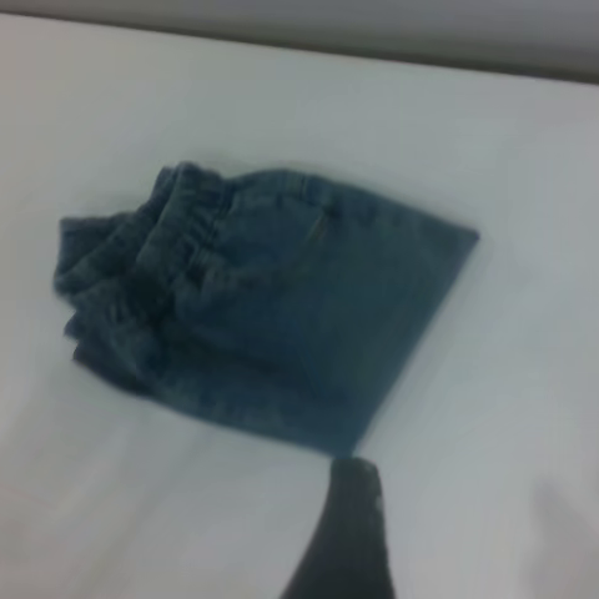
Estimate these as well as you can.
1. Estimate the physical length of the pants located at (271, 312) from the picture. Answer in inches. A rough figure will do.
12
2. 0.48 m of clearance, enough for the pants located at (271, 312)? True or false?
true
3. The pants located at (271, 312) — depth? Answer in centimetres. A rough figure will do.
58
